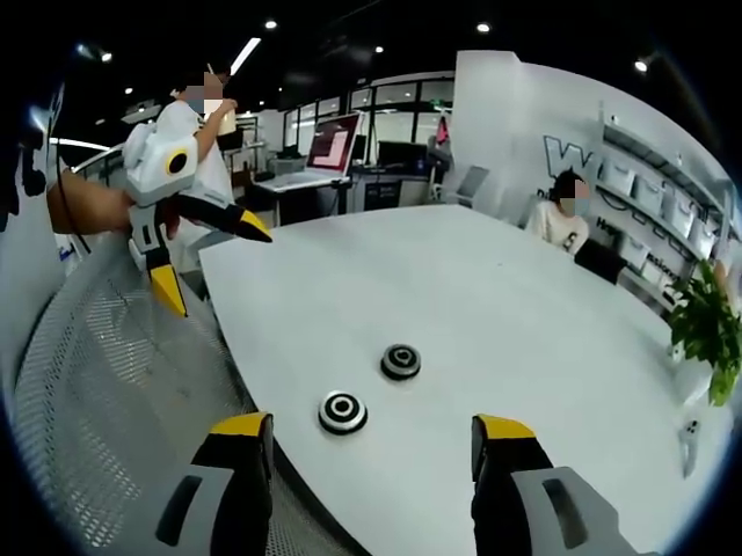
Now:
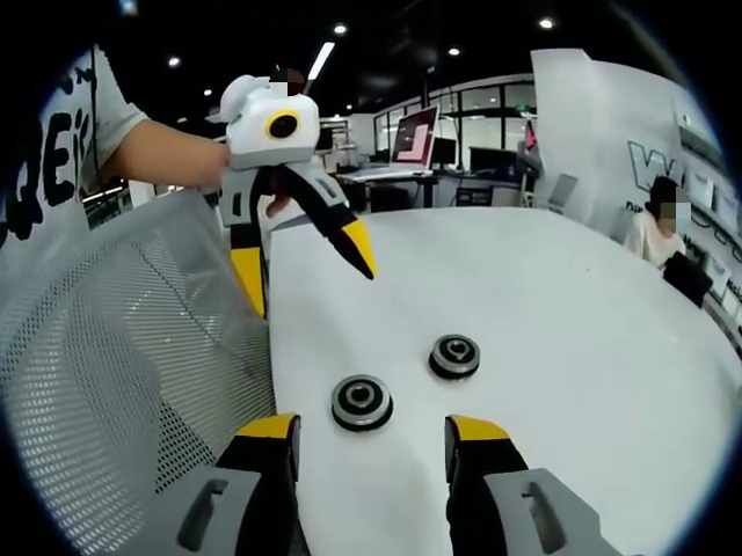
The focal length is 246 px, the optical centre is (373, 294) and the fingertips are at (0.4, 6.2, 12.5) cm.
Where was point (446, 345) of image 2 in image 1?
[394, 354]
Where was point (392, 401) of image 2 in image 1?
[366, 408]
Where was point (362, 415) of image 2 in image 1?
[345, 422]
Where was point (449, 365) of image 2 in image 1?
[398, 370]
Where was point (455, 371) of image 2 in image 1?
[403, 373]
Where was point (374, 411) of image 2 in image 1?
[355, 418]
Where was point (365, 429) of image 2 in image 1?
[349, 432]
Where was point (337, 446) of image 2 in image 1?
[329, 449]
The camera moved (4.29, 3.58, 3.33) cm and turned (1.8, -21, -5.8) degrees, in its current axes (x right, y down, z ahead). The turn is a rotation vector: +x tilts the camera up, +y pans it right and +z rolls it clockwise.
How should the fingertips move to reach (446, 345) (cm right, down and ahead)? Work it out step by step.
Match in image 1: (394, 354)
Lens distortion: too large to triangulate
Depth by eye ≈ 19.7 cm
Right of the camera ≈ 6.2 cm
Down from the camera ≈ 4.3 cm
Offset = (right, down, depth) - fingertips = (6.2, 4.3, 19.7) - (0.4, 6.2, 12.5) = (5.8, -1.9, 7.2) cm
Would the fingertips close on that exact spot? no
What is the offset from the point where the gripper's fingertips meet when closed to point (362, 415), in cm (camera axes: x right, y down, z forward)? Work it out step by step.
Match in image 1: (345, 422)
Lens distortion: small
Without the rotation = (345, 422) rotated by (-1.8, 21, 5.8) degrees = (423, 435)
Disparity in x = 423 - 362 = 61 px
Pixels from centre = 423 - 373 = 50 px
Depth = (focal length × move right - pixels from centre × move ahead) / disparity = (246 × 4.29 - 50 × 3.33) / 61 = (1055.34 - 166.5) / 61 = 888.84 / 61 = 14.6 cm
Right of the camera ≈ -0.7 cm
Down from the camera ≈ 7.8 cm
Offset = (right, down, depth) - fingertips = (-0.7, 7.8, 14.6) - (0.4, 6.2, 12.5) = (-1.1, 1.6, 2.1) cm
Would the fingertips close on that exact spot? no
